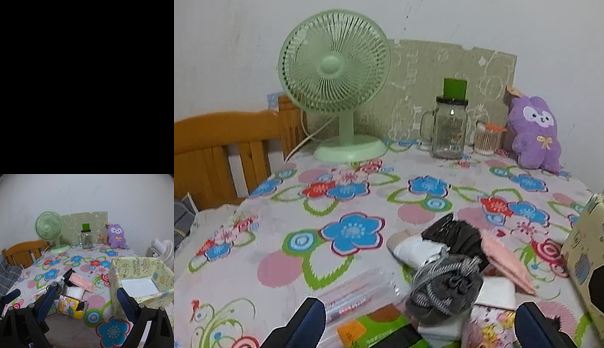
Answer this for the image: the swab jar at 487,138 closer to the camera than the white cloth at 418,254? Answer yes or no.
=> No
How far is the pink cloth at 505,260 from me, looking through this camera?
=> 8.5 inches
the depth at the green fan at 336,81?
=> 18.3 inches
